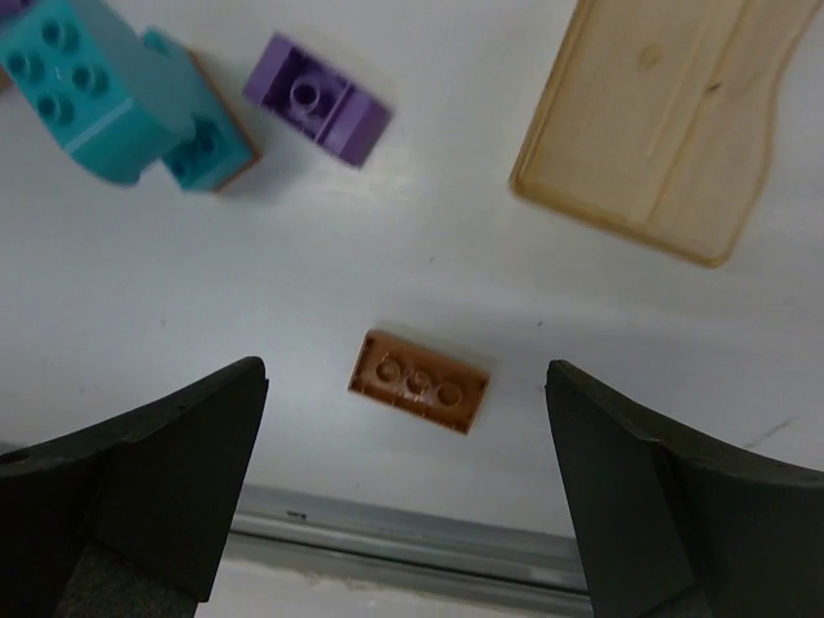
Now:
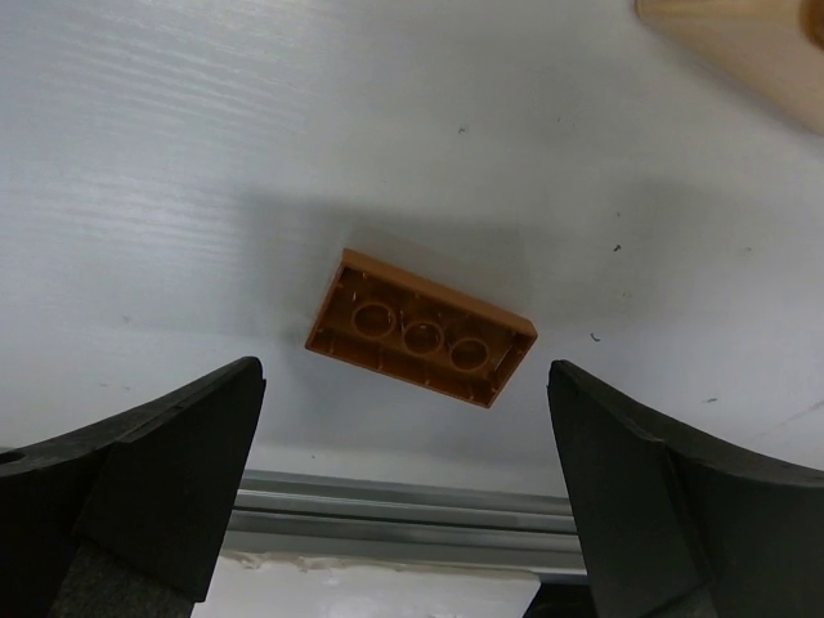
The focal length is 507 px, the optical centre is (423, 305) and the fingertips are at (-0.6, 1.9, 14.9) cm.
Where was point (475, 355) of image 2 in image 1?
[453, 395]
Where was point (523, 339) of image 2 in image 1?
[483, 383]
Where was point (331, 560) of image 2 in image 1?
[372, 584]
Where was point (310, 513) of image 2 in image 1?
[361, 552]
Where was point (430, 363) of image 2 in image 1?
[426, 403]
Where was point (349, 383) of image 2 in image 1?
[375, 419]
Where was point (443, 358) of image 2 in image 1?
[432, 397]
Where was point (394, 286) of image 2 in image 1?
[400, 350]
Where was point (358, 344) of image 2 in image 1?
[379, 388]
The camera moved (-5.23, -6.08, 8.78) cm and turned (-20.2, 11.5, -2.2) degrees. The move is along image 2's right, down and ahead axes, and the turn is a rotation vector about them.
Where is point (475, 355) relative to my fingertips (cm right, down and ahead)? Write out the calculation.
Same point in image 1: (453, 395)
Lens distortion: small
With the camera's turn undone = (453, 395) rotated by (20.2, -11.5, 2.2) degrees = (350, 213)
Disparity in y = 213 - 355 = -142 px
Pixels from centre = 213 - 305 = -92 px
Depth = (focal length × move down - pixels from centre × move ahead) / disparity = (507 × (-6.08) - (-92) × 8.78) / (-142) = (-3082.56 - (-807.76)) / (-142) = -2274.8 / (-142) = 16.0 cm
Right of the camera = (x - centre x) × depth / focal length = (475 - 423) × 16.0 / 507 = 1.6 cm
Down from the camera = (y - centre y) × depth / focal length = (355 - 305) × 16.0 / 507 = 1.6 cm
From the fingertips = (right, down, depth) - fingertips = (1.6, 1.6, 16.0) - (-0.6, 1.9, 14.9) = (2.2, -0.3, 1.1) cm
Between the fingers? maybe
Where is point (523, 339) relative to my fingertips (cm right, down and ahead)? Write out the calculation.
Same point in image 1: (483, 383)
Lens distortion: small
With the camera's turn undone = (483, 383) rotated by (20.2, -11.5, 2.2) degrees = (380, 202)
Disparity in x = 380 - 523 = -143 px
Pixels from centre = 380 - 423 = -43 px
Depth = (focal length × move right - pixels from centre × move ahead) / disparity = (507 × (-5.23) - (-43) × 8.78) / (-143) = (-2651.61 - (-377.54)) / (-143) = -2274.07 / (-143) = 15.9 cm
Right of the camera = (x - centre x) × depth / focal length = (523 - 423) × 15.9 / 507 = 3.1 cm
Down from the camera = (y - centre y) × depth / focal length = (339 - 305) × 15.9 / 507 = 1.1 cm
From the fingertips = (right, down, depth) - fingertips = (3.1, 1.1, 15.9) - (-0.6, 1.9, 14.9) = (3.7, -0.8, 1.0) cm
Between the fingers? maybe
